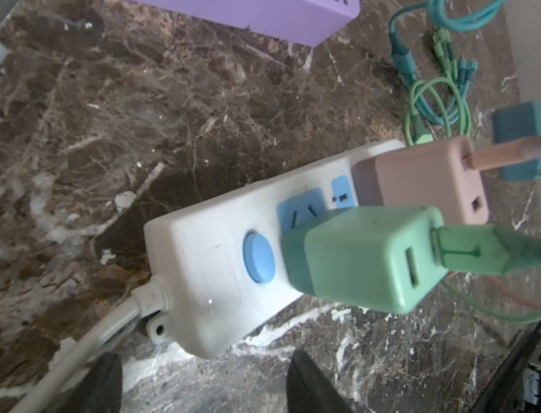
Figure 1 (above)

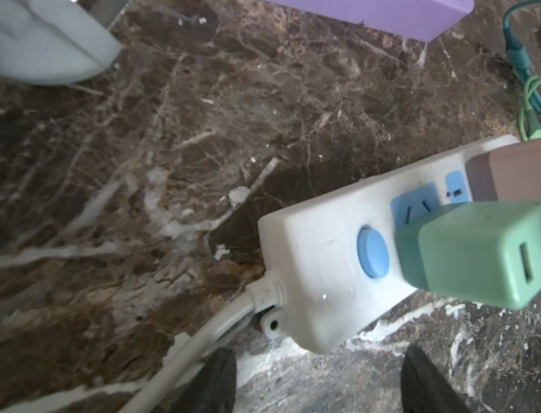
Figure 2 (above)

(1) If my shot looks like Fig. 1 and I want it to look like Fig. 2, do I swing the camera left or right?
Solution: Left
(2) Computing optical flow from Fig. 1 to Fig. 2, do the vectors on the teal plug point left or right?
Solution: Right
